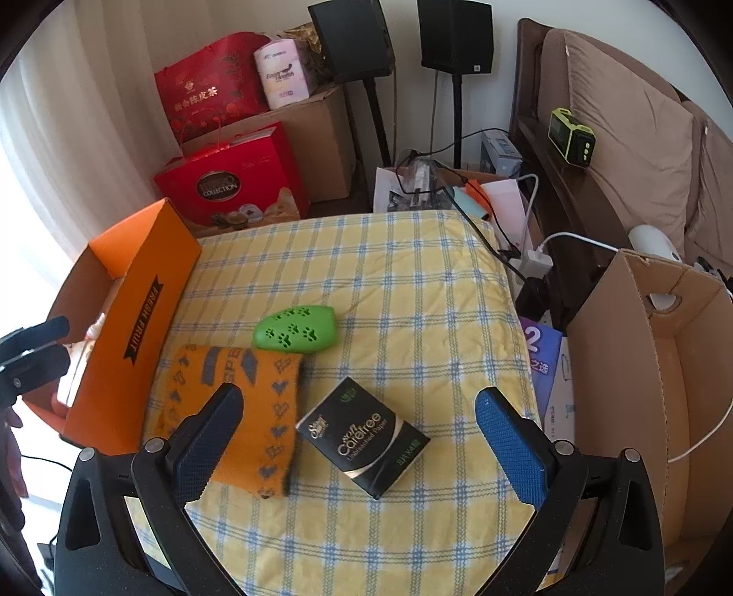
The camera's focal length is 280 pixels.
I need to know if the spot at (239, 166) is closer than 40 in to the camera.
Yes
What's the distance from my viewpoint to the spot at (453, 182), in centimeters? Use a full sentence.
Measured from the camera, the spot at (453, 182) is 55.4 cm away.
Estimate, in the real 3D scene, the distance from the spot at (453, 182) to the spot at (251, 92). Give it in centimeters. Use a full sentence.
Between the spot at (453, 182) and the spot at (251, 92), the distance is 48.0 cm.
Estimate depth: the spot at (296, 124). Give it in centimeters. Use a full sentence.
From the viewpoint of this photo, the spot at (296, 124) is 49.3 cm away.
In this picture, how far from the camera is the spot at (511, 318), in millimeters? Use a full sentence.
Along the camera's viewing axis, the spot at (511, 318) is 225 mm out.
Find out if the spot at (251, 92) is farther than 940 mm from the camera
No
